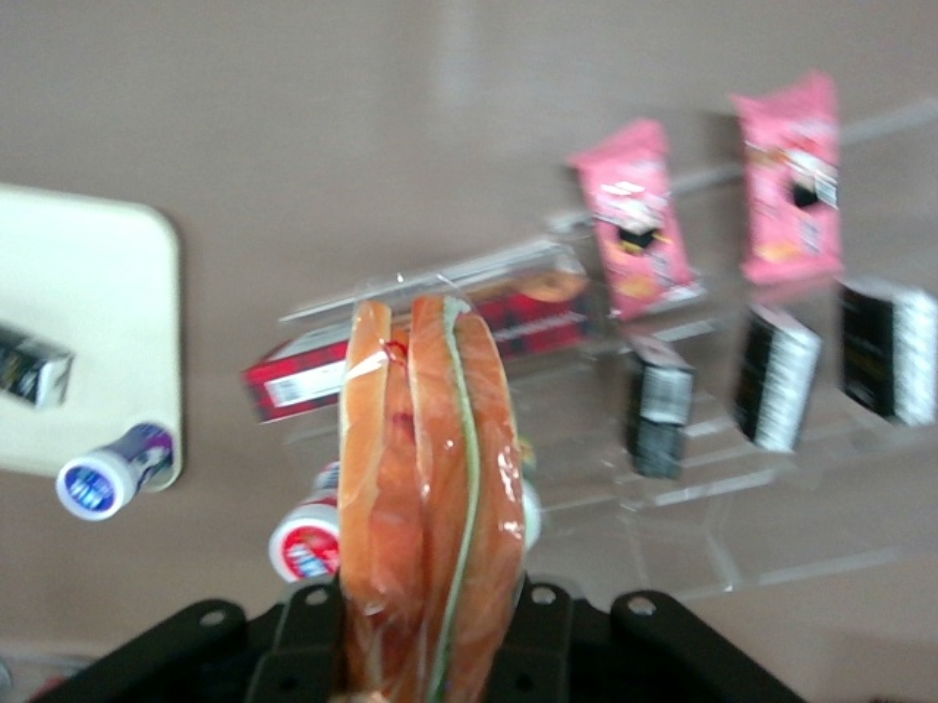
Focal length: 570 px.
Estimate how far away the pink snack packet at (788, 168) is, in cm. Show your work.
Actual size ≈ 12.3 cm
Endpoints: (784, 90), (795, 278)
Size in the image = √((795 − 784)² + (278 − 90)²) = 188 px
Depth = focal length × actual size ÷ size in the image = 570 × 12.3 ÷ 188 = 37.3 cm
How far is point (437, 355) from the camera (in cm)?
13.7
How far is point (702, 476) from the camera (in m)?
0.49
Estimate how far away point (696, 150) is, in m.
0.42
